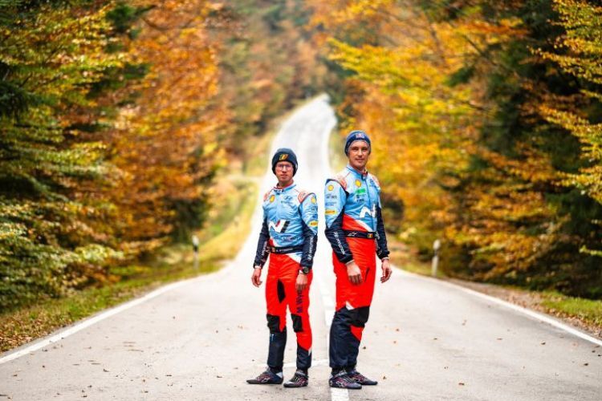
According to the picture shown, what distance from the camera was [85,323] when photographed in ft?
61.3

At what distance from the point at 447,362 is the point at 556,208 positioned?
14634 millimetres

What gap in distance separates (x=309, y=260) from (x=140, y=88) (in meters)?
25.0

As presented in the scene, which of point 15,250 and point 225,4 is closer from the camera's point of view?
point 15,250

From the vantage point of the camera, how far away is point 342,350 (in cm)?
1264

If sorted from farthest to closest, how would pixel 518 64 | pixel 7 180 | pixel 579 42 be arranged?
1. pixel 518 64
2. pixel 7 180
3. pixel 579 42

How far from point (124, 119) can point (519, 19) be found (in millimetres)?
8171

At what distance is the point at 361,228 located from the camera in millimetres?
12719

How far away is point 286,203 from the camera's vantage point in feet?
42.0

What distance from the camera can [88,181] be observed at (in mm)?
30531

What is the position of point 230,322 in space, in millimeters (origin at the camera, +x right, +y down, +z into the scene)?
(-949, 1643, 20141)

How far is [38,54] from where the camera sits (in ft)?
68.1

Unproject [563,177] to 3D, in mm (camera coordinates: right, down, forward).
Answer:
(5062, -442, 28797)

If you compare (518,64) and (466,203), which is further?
(466,203)

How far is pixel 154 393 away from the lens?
462 inches

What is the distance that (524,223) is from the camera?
34031 mm

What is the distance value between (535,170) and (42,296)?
37.5 ft

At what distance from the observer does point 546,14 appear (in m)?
27.2

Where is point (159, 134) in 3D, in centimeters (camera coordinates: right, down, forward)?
(-379, -177, 3984)

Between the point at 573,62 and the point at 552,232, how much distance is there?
9037 mm

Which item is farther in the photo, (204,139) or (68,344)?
(204,139)

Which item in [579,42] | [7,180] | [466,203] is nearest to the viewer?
[579,42]

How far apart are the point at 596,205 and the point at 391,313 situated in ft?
19.9
